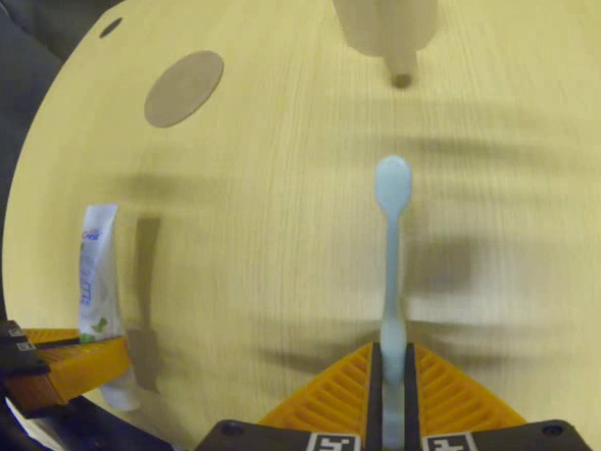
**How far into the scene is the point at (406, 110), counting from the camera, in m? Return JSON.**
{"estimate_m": 0.204}

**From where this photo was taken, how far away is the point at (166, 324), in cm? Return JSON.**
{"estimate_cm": 22.9}

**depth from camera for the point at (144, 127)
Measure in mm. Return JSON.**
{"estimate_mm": 287}

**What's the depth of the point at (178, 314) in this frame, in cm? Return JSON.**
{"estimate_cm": 22.7}

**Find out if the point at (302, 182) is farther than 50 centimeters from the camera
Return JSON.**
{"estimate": false}

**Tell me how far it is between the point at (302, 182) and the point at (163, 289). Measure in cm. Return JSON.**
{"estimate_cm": 14.1}

